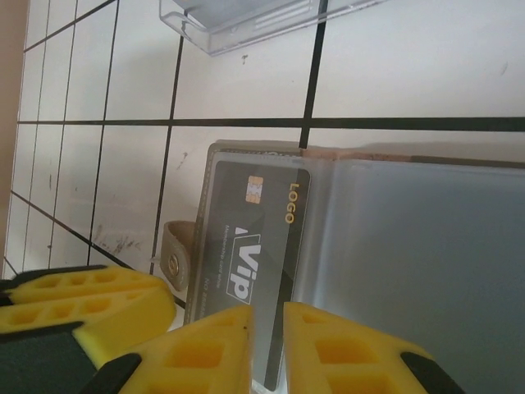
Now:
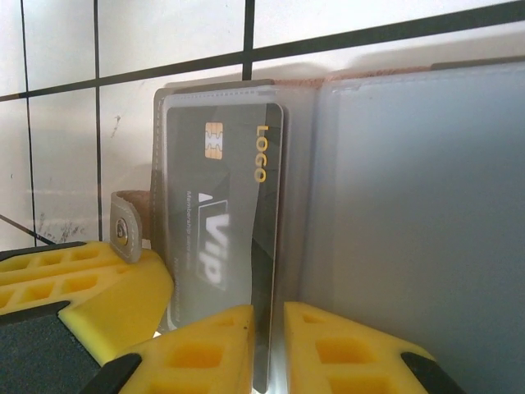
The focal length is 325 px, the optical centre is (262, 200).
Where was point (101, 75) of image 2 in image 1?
[174, 117]
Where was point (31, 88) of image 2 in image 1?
[108, 118]
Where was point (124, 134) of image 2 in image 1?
[188, 168]
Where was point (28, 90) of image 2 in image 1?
[105, 119]
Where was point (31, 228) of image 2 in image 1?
[87, 237]
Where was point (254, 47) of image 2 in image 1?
[313, 116]
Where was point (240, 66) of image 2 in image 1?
[299, 129]
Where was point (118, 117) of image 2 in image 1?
[185, 154]
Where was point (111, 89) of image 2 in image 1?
[182, 130]
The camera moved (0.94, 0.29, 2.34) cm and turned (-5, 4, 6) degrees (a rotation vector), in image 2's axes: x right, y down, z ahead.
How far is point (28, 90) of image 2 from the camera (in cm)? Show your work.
In image 1: (105, 119)
Lens distortion: small
Corrected for the turn = (105, 119) rotated by (5, -4, -6) degrees = (62, 104)
Disparity in x = 62 − 28 = 34 px
Pixels from centre = 62 − 262 = -200 px
Depth = (focal length × move right − pixels from centre × move ahead) / disparity = (325 × 0.94 − (-200) × 2.34) / 34 = (305.5 − (-468)) / 34 = 773.5 / 34 = 22.8 cm
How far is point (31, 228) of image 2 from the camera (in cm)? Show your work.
In image 1: (87, 237)
Lens distortion: small
Corrected for the turn = (87, 237) rotated by (5, -4, -6) degrees = (62, 229)
Disparity in x = 62 − 31 = 31 px
Pixels from centre = 62 − 262 = -200 px
Depth = (focal length × move right − pixels from centre × move ahead) / disparity = (325 × 0.94 − (-200) × 2.34) / 31 = (305.5 − (-468)) / 31 = 773.5 / 31 = 25.0 cm
